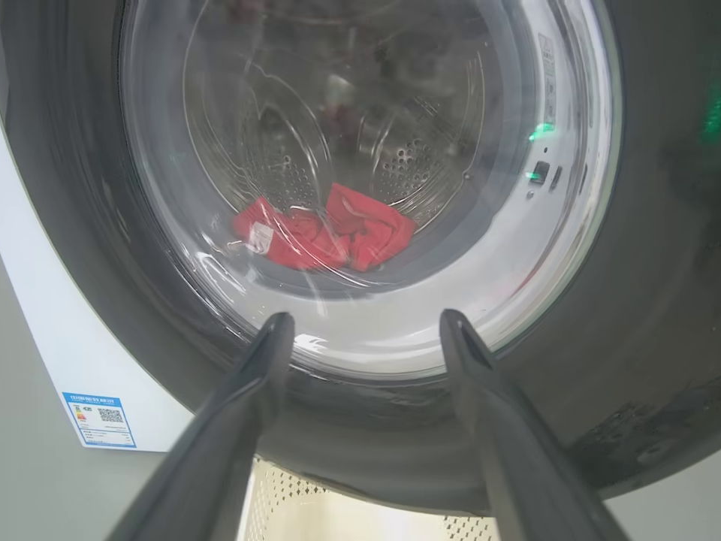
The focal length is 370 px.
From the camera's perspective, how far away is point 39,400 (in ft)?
1.763

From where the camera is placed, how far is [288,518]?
449 millimetres

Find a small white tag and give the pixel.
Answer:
(260, 237)

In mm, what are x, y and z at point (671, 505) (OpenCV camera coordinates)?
(463, 350, 518)

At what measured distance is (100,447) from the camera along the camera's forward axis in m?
0.457

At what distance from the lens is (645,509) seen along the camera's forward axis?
0.509 m

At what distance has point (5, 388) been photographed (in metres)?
0.547

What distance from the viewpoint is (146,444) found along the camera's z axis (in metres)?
0.455

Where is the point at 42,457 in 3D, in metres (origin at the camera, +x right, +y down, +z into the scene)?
(-0.422, 0.249, 0.474)

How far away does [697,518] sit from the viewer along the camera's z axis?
1.657ft

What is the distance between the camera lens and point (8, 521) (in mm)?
409
